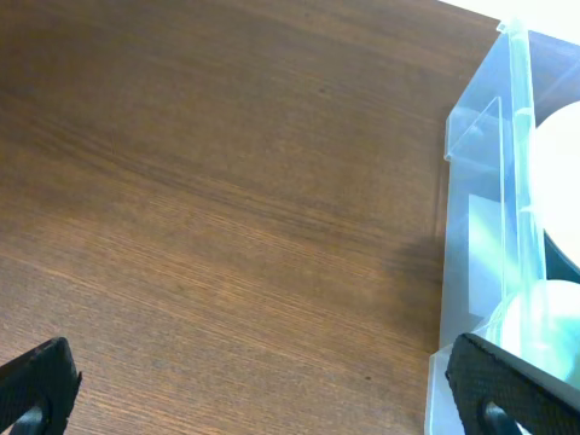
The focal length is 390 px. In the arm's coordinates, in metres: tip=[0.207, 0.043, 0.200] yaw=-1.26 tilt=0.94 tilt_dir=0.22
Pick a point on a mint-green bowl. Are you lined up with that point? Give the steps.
Mint-green bowl: pixel (568, 344)
Spot straight below the gripper: (226, 400)
Gap right in the image: about 0.271 m
Gap up in the image: about 0.042 m
Image right, in the arm's axes = (cos(yaw), sin(yaw)) = (cos(-1.26), sin(-1.26)) = (0.306, -0.952)
Image up, in the arm's axes = (-sin(yaw), cos(yaw)) = (0.952, 0.306)
Move = gap right * image right + gap up * image up = 0.271 * (0.306, -0.952) + 0.042 * (0.952, 0.306) = (0.123, -0.245) m
Goal = tip + move = (0.207, 0.043) + (0.123, -0.245) = (0.330, -0.202) m
Length of the move = sqrt(0.123^2 + (-0.245)^2) = 0.274 m
Lined up (within 0.02 m)? 0.274 >= 0.02, so no
